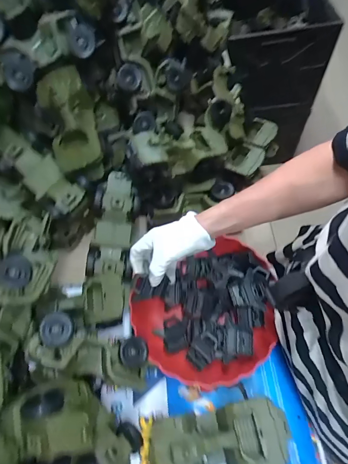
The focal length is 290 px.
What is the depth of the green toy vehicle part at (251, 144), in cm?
61.9
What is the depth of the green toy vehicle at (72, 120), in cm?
48.7
